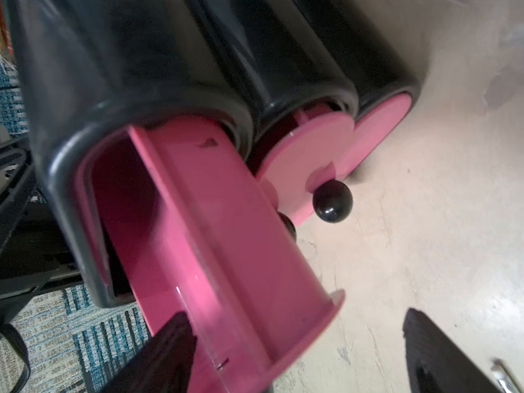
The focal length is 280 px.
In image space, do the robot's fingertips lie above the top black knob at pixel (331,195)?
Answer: No.
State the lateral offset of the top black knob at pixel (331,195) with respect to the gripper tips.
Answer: Right by 2.1 cm.
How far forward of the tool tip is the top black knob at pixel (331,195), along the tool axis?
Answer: Approximately 11.0 cm.
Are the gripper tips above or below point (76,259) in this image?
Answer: Below.
